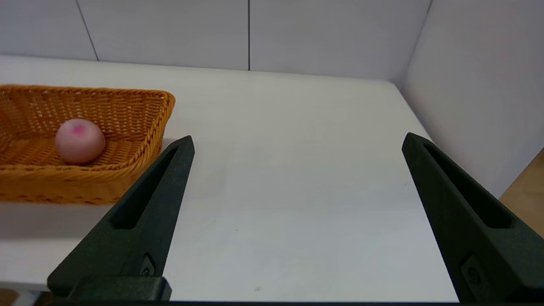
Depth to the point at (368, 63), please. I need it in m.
Approximately 0.658 meters.
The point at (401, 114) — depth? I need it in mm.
Close to 554 millimeters.
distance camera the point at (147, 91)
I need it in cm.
Depth: 39.3 centimeters.
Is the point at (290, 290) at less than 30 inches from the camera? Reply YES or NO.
YES
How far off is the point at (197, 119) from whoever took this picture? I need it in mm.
The point at (197, 119) sits about 506 millimeters away.
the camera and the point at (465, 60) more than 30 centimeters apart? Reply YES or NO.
YES
